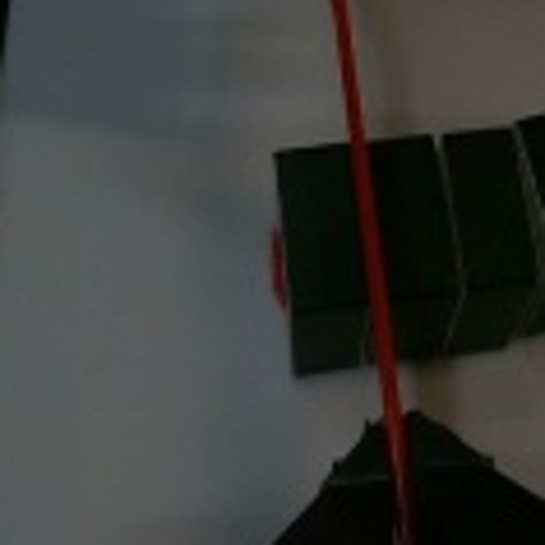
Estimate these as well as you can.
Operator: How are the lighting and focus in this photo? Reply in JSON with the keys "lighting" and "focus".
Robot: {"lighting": "dim", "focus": "slightly blurry"}
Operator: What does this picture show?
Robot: A dim view of a pale surface with a row of dark green blocks at the right, a thin red strip running from the top to the bottom, and a black pointed shape at the bottom edge.
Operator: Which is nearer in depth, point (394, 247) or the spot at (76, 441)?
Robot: Point (394, 247)
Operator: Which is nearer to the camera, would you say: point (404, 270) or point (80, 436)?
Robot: Point (404, 270)
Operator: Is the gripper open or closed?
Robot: It can't be told for sure, because only a dark tip at the bottom edge is in view.
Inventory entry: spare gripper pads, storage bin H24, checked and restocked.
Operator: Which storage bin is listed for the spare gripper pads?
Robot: The spare gripper pads are listed in storage bin H24.
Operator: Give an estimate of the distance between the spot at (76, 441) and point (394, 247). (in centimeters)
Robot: 9.3 cm
